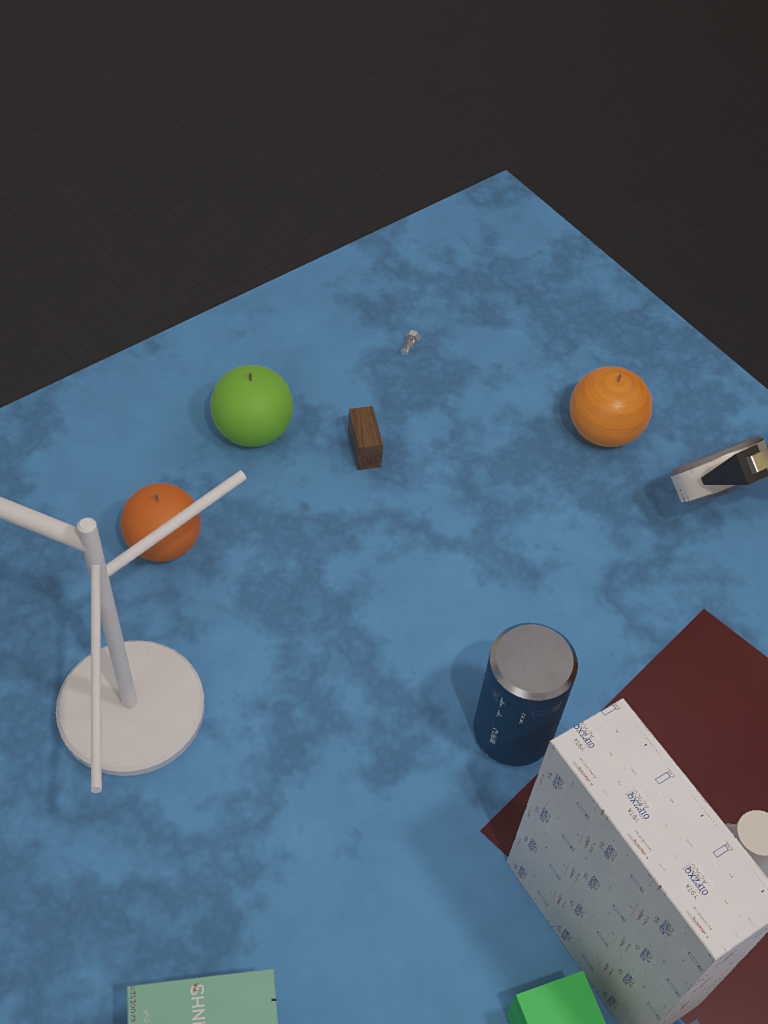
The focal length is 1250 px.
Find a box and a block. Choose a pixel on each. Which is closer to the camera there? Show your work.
Box: at (636, 870), depth ≈ 75.8 cm
Block: at (365, 438), depth ≈ 116.0 cm
Compare the depths: 75.8 < 116.0
Closer: box
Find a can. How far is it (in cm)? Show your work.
Pixel: (524, 693)
Opposite edges: (483, 681), (564, 708)
Apparent size = √((564 − 483)² + (708 − 681)²) = 85 px
Physical size ≈ 6.3 cm
Depth = focal length × physical size / apparent size = 1250 × 6.3 / 85 = 92.6 cm
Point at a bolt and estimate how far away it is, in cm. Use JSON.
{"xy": [410, 341], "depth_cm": 126.8}
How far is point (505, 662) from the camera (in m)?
0.926
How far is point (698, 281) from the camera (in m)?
2.386
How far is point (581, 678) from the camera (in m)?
1.060
